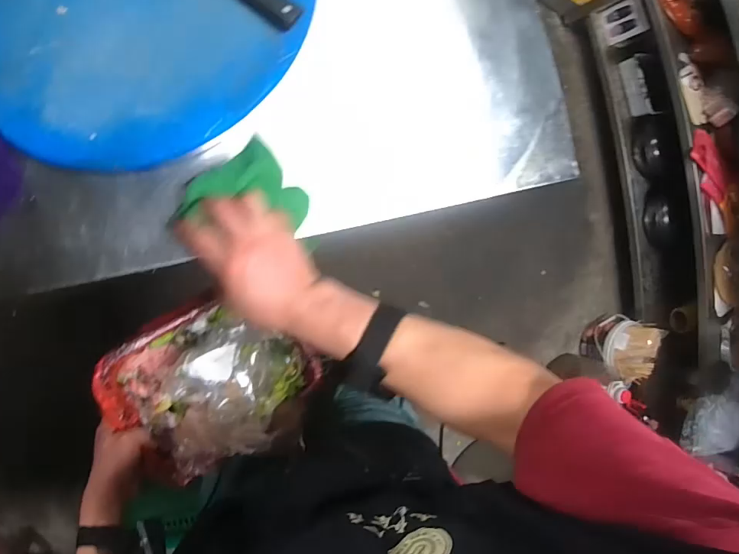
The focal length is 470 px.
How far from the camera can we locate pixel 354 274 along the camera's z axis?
4.589ft

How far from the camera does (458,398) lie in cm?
36.7

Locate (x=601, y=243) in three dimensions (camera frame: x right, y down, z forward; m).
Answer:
(0.924, -0.114, 1.711)

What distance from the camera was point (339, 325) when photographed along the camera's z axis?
1.318 feet

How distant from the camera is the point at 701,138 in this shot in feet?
3.95

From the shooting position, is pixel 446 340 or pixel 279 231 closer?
pixel 446 340

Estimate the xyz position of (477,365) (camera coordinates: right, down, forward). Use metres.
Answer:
(0.087, 0.073, 0.371)

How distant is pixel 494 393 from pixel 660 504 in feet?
0.58

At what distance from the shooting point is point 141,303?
5.281 feet

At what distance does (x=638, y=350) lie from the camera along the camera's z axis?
1545mm

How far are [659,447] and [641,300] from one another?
1590mm

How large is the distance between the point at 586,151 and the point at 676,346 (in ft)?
2.80

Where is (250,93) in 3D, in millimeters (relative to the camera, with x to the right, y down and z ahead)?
(-119, -179, 429)

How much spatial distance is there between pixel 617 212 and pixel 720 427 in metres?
0.93

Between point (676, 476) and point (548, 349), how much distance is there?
153.0cm

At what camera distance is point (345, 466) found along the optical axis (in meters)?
0.53

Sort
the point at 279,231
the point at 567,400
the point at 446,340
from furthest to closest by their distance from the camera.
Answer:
the point at 279,231 > the point at 446,340 > the point at 567,400

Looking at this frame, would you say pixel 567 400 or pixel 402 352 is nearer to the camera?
pixel 567 400

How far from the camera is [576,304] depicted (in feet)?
5.49

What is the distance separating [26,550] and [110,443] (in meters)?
1.06

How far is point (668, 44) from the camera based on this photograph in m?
1.17

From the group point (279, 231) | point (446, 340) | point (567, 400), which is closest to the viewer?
point (567, 400)
